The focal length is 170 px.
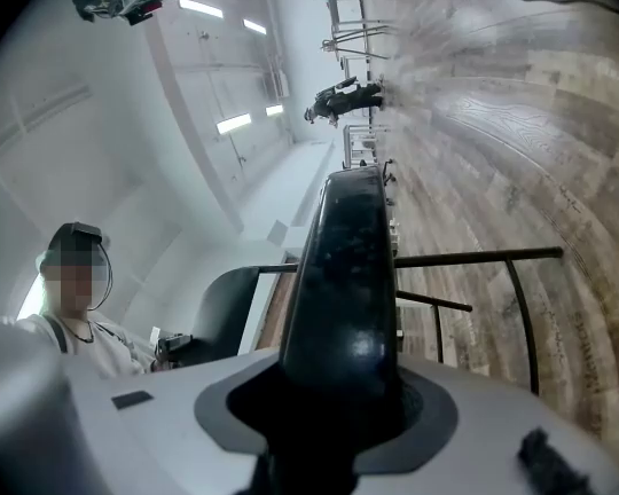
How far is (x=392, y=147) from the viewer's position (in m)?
2.135

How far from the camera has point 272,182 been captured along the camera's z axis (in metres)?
4.037

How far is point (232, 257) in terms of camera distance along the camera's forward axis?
2469 mm

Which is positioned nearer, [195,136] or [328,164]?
[195,136]

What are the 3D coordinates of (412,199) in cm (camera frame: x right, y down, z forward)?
(88.8, -43.4, 135.4)

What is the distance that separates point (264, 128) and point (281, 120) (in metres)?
1.402

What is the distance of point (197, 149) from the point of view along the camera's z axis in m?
1.681

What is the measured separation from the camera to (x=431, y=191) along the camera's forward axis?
0.929 metres

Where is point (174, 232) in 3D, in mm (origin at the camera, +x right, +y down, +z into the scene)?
(-2139, -277, 2425)

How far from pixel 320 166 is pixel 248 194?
1.914 meters

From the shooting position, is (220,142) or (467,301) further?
(220,142)

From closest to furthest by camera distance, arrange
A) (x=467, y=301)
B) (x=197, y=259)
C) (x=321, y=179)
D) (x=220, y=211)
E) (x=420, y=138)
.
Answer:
(x=467, y=301) < (x=420, y=138) < (x=220, y=211) < (x=197, y=259) < (x=321, y=179)

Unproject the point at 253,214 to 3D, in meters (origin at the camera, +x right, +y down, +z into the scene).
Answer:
(-1.021, -0.604, 3.134)

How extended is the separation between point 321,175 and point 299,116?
3497mm

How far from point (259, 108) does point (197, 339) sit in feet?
19.776

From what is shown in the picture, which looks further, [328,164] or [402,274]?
[328,164]

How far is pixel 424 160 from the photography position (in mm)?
1005

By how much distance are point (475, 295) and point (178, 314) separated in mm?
2876

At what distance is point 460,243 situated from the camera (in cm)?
60.3

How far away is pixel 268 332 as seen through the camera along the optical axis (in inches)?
66.91

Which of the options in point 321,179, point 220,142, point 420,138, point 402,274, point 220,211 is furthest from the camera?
point 321,179

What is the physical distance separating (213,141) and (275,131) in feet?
9.801

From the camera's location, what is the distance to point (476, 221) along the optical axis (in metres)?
0.490
